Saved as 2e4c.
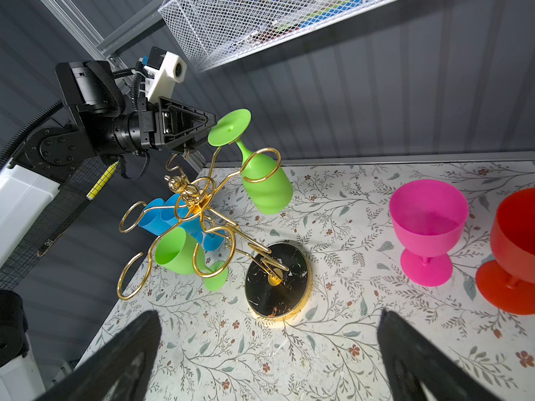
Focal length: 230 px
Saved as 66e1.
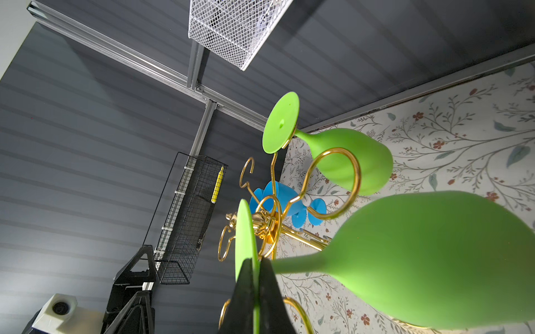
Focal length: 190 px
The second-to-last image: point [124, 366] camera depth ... 3 inches
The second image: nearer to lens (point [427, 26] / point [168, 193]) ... point [427, 26]
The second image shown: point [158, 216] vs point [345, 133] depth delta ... 17 inches
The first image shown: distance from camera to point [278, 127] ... 26 inches
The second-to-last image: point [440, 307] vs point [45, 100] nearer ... point [440, 307]
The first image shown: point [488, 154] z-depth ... 18 inches
